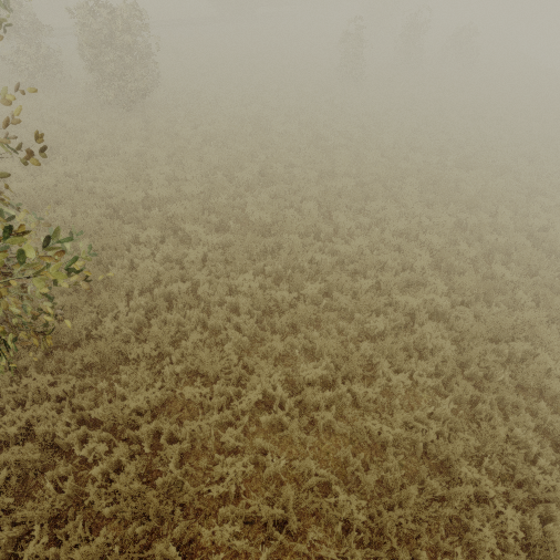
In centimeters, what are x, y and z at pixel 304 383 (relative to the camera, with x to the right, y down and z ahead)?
(48, 195, 669)

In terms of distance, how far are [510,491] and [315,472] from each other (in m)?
3.13

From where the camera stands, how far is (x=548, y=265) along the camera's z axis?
951 cm

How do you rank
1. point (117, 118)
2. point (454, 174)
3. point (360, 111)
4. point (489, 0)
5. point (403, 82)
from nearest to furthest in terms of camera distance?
point (454, 174) < point (117, 118) < point (360, 111) < point (403, 82) < point (489, 0)

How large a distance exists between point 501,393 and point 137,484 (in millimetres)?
6379

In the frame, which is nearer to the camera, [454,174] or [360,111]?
[454,174]

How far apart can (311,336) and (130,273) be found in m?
4.29

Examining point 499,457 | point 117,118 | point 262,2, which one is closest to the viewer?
point 499,457

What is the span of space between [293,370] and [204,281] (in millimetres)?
3005

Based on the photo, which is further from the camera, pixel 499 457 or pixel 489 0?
pixel 489 0

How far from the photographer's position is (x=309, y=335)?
7.55 metres

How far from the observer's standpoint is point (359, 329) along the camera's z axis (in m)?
7.67

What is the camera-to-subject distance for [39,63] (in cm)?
1557

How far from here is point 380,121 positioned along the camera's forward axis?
1745cm

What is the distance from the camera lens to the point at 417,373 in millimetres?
6937

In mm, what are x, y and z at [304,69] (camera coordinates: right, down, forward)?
(1618, -13348, 22182)

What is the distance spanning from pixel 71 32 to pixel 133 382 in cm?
2686

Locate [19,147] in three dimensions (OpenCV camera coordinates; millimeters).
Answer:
(-2633, -1344, 3708)

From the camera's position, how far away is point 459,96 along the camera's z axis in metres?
21.0

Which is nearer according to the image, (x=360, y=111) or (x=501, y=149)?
(x=501, y=149)

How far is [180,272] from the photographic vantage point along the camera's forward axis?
8.58m

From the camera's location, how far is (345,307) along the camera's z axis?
815 cm
